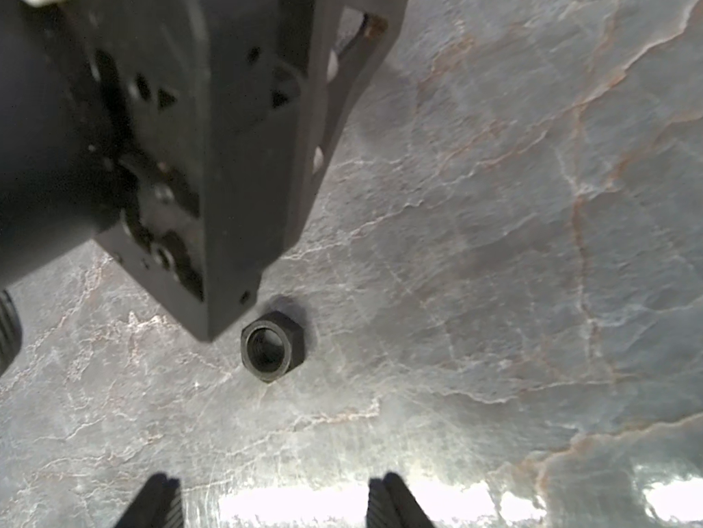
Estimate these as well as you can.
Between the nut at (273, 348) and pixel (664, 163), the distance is 126 millimeters.
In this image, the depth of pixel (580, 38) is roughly 143 millimeters.
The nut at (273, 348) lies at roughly 166 millimeters from the camera.
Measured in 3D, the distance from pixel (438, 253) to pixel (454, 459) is 61 millimeters.
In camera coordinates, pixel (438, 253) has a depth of 155 millimeters.
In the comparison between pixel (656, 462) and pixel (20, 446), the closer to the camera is pixel (656, 462).
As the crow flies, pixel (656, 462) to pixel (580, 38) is 111 millimeters.
